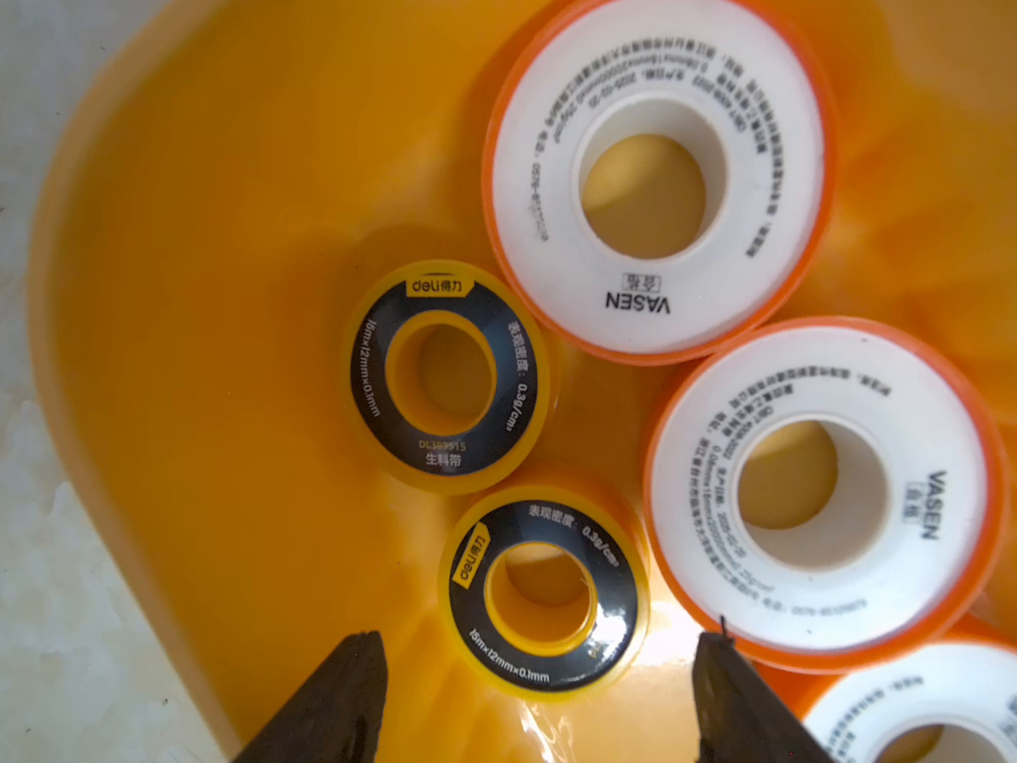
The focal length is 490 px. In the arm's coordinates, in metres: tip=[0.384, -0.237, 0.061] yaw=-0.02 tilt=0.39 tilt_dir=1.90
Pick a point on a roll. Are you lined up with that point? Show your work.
Roll: pixel (659, 55)
Going straight down, the gripper lands at: (546, 569)
Gap right in the image ≈ 0.025 m
Gap up in the image ≈ 0.111 m
Image right, in the arm's axes = (cos(yaw), sin(yaw)) = (cos(-0.02), sin(-0.02)) = (1.000, -0.020)
Image up, in the arm's axes = (-sin(yaw), cos(yaw)) = (0.020, 1.000)
Move = gap right × image right + gap up × image up = 0.025 × (1.000, -0.020) + 0.111 × (0.020, 1.000) = (0.027, 0.111) m
Goal = tip + move = (0.384, -0.237) + (0.027, 0.111) = (0.411, -0.126) m
Length of the move = √(0.027² + 0.111²) = 0.114 m
Lined up (within 0.02 m)? 0.114 ≥ 0.02, so no
